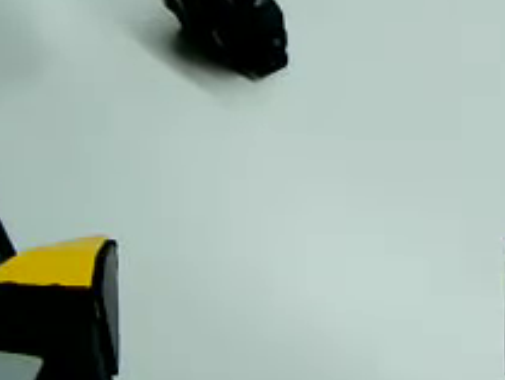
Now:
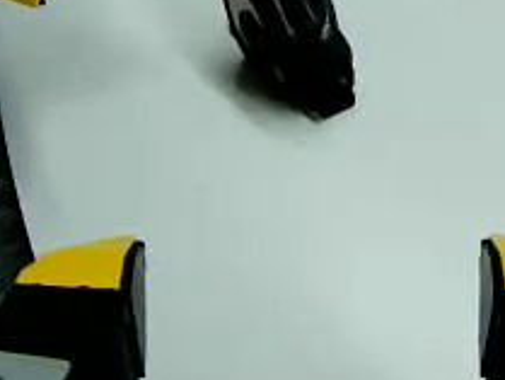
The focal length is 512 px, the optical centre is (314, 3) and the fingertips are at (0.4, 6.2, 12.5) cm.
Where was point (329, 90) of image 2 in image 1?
[265, 52]
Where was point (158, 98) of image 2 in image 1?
[99, 66]
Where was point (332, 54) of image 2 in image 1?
[266, 19]
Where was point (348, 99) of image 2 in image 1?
[281, 59]
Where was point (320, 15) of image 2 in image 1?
out of view
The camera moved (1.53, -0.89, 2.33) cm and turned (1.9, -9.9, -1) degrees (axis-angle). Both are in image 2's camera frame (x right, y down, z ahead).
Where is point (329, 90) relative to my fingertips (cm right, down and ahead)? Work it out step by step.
Match in image 1: (265, 52)
Lens distortion: small
Without the rotation = (265, 52) rotated by (-1.9, 9.9, 1) degrees = (353, 69)
Shift in x = 353 - 329 = 24 px
Pixels from centre = 353 - 314 = 39 px
Depth = (focal length * move right - pixels from centre * move ahead) / shift = (512 * 1.53 - 39 * 2.33) / 24 = (783.36 - 90.87) / 24 = 692.49 / 24 = 28.9 cm
Right of the camera = (x - centre x) * depth / focal length = (329 - 314) * 28.9 / 512 = 0.8 cm
Down from the camera = (y - centre y) * depth / focal length = (90 - 3) * 28.9 / 512 = 4.9 cm
Offset = (right, down, depth) - fingertips = (0.8, 4.9, 28.9) - (0.4, 6.2, 12.5) = (0.4, -1.3, 16.4) cm
If I closed now, would that point be between the fingertips? no
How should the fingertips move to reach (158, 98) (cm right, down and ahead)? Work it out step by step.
Match in image 1: (99, 66)
Lens distortion: too large to triangulate
Depth ~ 33.0 cm
Right of the camera ~ -10.5 cm
Down from the camera ~ 6.3 cm
Offset = (right, down, depth) - fingertips = (-10.5, 6.3, 33.0) - (0.4, 6.2, 12.5) = (-10.9, 0.1, 20.5) cm
If I closed now, would that point be between the fingertips? no
